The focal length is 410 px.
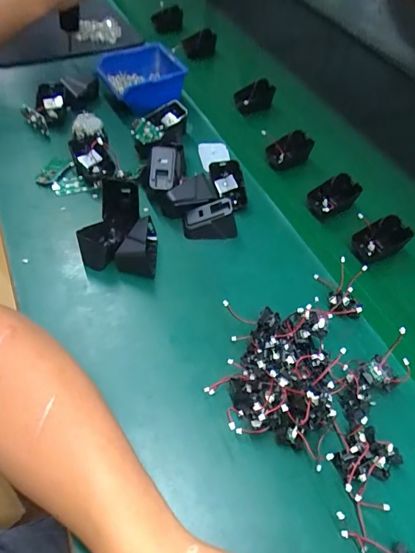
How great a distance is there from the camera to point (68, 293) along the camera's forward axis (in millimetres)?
463

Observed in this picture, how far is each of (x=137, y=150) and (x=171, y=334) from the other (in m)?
0.307

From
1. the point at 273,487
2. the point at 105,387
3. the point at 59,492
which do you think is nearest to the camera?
the point at 59,492

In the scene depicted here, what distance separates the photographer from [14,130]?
64.2 cm

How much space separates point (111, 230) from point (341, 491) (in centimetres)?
37.0

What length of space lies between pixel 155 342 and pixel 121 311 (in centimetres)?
5.6

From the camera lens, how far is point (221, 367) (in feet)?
1.362

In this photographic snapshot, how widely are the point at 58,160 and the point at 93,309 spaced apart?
10.04 inches

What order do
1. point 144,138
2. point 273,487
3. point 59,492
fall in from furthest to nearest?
point 144,138 → point 273,487 → point 59,492

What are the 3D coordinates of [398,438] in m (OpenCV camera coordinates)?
(0.176, 0.149, 0.380)

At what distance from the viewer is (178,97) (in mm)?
667

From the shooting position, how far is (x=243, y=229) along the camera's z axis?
53.7 cm

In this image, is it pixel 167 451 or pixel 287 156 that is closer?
pixel 167 451

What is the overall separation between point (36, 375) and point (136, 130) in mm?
427

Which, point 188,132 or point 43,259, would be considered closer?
point 43,259

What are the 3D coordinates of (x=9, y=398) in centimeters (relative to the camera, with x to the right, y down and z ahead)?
(-14.6, 9.0, 30.5)

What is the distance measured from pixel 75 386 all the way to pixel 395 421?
0.292 m

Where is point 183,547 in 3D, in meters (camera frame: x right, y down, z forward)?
(-0.016, 0.180, 0.274)

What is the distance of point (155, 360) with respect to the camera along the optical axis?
0.423 m

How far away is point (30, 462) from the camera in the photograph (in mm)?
298

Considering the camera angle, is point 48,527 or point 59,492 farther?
point 48,527

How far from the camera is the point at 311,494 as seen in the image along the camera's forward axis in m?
0.350

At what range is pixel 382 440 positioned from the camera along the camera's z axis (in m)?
0.372
